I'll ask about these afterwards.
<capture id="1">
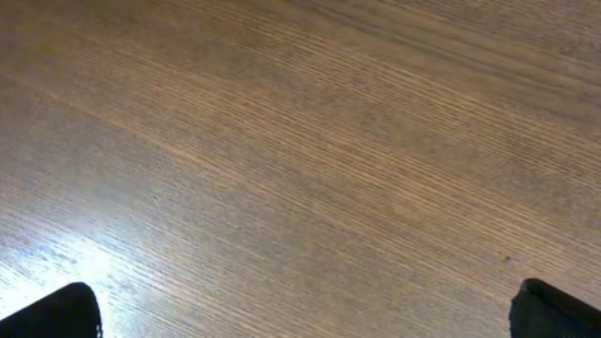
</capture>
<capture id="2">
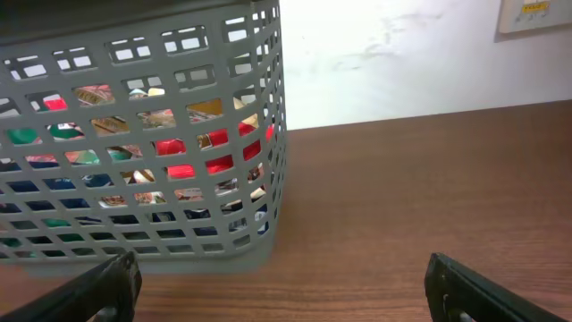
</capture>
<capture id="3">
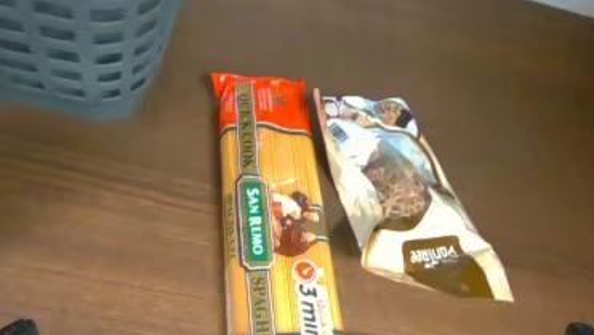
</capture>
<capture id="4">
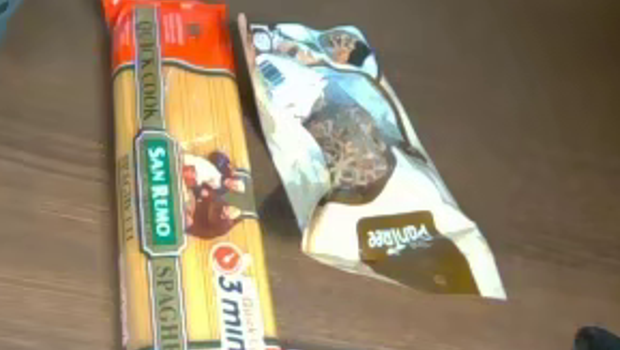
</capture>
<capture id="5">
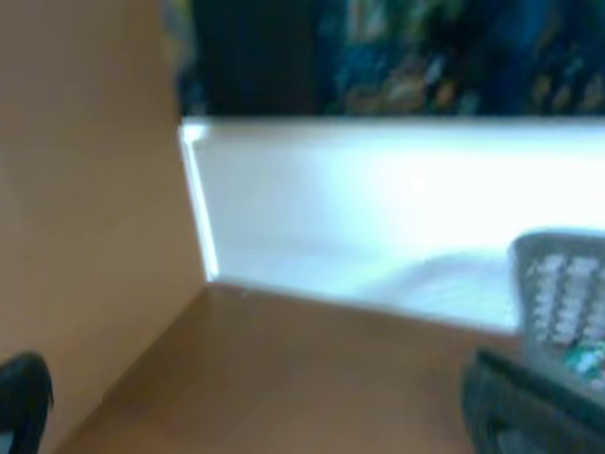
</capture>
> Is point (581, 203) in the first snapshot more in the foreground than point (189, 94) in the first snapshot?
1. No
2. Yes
2. Yes
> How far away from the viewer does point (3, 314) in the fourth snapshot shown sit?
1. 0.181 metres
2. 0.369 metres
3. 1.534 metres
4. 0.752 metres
2. 0.369 metres
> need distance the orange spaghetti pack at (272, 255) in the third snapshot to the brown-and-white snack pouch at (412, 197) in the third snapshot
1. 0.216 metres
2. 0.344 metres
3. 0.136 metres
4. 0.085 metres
3. 0.136 metres
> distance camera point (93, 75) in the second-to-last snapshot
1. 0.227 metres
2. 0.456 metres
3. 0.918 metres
2. 0.456 metres
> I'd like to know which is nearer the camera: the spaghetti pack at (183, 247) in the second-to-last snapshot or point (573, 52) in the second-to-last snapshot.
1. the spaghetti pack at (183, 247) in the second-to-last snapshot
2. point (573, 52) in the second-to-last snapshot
1. the spaghetti pack at (183, 247) in the second-to-last snapshot
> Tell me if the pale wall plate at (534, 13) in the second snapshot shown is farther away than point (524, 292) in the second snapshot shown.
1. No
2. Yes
2. Yes
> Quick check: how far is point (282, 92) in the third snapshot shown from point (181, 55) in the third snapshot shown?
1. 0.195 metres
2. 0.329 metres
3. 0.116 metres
3. 0.116 metres
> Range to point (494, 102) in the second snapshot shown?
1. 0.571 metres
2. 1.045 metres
1. 0.571 metres
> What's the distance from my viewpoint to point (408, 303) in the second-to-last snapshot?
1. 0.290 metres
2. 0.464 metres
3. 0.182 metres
2. 0.464 metres
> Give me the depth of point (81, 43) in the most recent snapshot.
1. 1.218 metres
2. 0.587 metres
2. 0.587 metres
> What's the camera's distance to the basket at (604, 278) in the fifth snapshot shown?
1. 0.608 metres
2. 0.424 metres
1. 0.608 metres
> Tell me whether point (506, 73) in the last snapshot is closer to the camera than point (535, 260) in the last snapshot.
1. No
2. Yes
1. No
